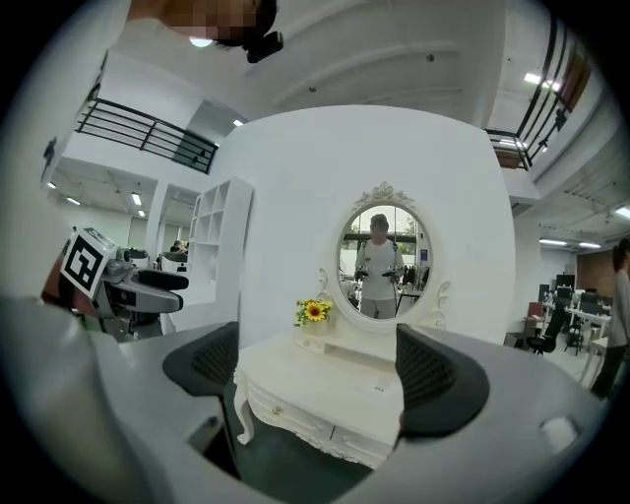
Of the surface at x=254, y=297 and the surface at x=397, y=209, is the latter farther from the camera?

No

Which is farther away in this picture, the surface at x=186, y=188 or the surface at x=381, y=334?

The surface at x=186, y=188

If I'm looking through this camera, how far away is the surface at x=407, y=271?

Approximately 624 mm

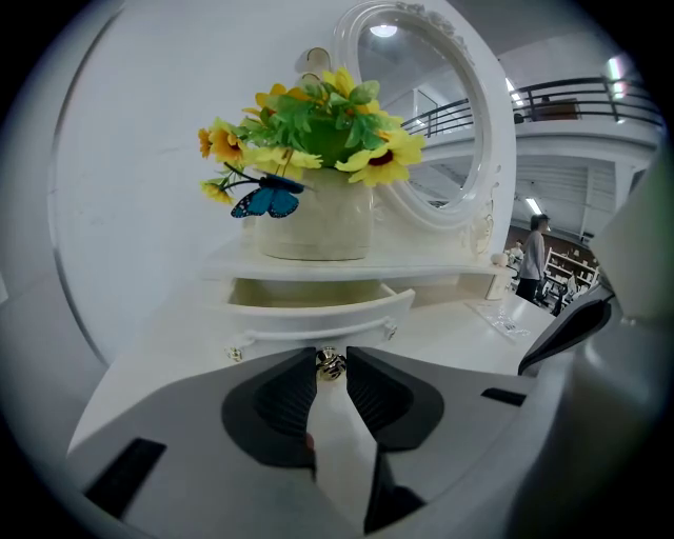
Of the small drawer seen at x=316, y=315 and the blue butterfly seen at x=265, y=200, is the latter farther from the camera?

No

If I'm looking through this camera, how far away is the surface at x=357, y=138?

Approximately 61 mm

